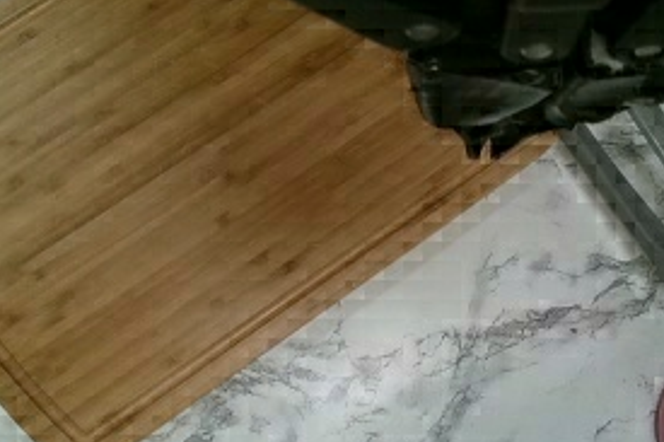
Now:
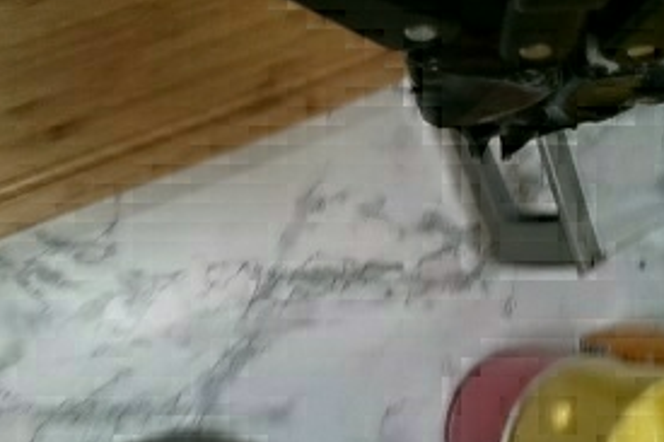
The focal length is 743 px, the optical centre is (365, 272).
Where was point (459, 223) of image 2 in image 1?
[624, 258]
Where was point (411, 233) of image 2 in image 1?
[582, 276]
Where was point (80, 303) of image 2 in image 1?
[330, 389]
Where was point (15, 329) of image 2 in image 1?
[289, 418]
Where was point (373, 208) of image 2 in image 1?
[542, 264]
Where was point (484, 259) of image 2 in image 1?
[655, 284]
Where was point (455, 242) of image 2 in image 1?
[624, 275]
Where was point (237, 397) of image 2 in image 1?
[465, 440]
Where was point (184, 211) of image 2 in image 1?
[390, 301]
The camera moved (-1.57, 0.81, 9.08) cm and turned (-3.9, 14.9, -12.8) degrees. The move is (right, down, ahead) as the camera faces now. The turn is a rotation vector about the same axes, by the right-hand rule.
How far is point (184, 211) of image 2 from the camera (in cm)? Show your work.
Match in image 1: (390, 301)
Lens distortion: small
With the camera's turn undone = (390, 301) rotated by (3.9, -14.9, 12.8) degrees = (194, 234)
Disparity in y = 234 - 211 = 23 px
Pixels from centre = 234 - 272 = -38 px
Depth = (focal length × move down - pixels from centre × move ahead) / disparity = (743 × 0.81 - (-38) × 9.08) / 23 = (601.83 - (-345.04)) / 23 = 946.87 / 23 = 41.2 cm
